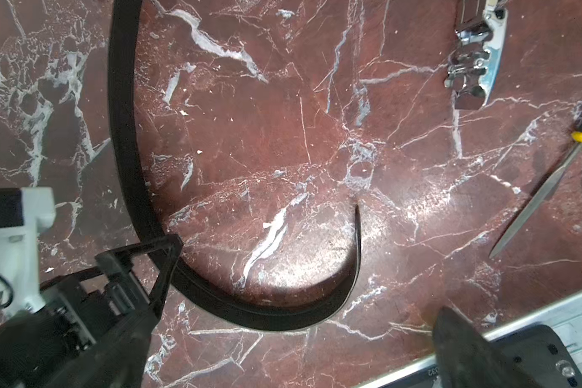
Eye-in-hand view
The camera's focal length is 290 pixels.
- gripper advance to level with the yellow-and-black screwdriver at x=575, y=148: 6 inches.
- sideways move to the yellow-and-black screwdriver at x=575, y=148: Right 9 inches.
